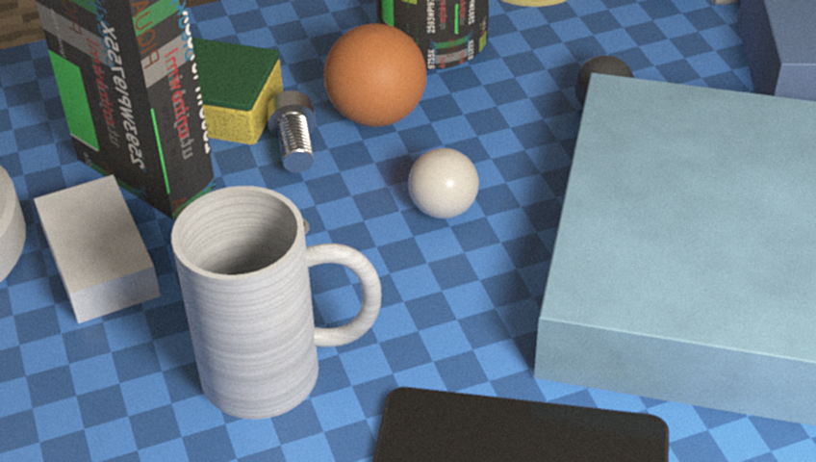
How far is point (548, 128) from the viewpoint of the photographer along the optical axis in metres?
0.861

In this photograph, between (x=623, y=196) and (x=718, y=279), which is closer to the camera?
(x=718, y=279)

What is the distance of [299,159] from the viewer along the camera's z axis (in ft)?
2.682

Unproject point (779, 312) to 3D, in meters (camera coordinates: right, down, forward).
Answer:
(0.193, 0.042, 0.678)

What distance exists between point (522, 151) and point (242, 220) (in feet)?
0.773

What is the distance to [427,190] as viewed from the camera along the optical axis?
77.6 cm

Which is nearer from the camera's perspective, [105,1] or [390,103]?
[105,1]

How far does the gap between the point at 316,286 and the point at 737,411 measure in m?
0.248

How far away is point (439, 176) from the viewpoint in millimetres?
773

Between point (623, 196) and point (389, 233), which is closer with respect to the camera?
point (623, 196)

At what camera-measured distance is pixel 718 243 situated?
71.3 centimetres

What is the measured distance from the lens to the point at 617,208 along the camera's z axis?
2.408 feet

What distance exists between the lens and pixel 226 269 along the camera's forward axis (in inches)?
27.57

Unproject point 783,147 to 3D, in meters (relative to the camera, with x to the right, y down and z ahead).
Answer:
(0.221, -0.049, 0.767)

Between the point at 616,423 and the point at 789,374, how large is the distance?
0.300 feet

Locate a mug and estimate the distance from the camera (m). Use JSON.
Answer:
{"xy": [262, 308], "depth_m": 0.639}

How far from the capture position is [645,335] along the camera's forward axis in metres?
0.669

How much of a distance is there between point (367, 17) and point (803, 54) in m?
0.311
